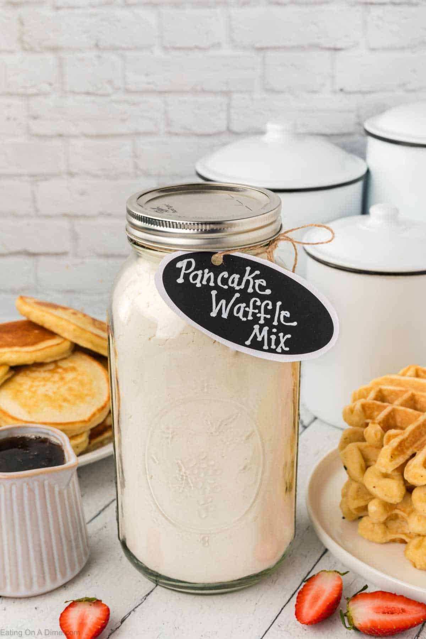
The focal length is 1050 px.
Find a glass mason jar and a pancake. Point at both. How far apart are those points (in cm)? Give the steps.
Glass mason jar: pixel (198, 406), depth ≈ 59.6 cm
Pancake: pixel (66, 322), depth ≈ 79.0 cm
Offset across the image ≈ 11.2 cm
Depth offset = 79.0 − 59.6 = 19.4 cm
Distance = √(offset across the image² + depth offset²) = √(11.2² + 19.4²) = 22.4 cm
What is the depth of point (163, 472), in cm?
61.5
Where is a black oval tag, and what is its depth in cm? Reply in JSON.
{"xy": [248, 305], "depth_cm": 58.9}
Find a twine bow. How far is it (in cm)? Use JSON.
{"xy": [278, 241], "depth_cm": 60.8}
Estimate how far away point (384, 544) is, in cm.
68.5
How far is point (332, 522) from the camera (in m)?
0.708
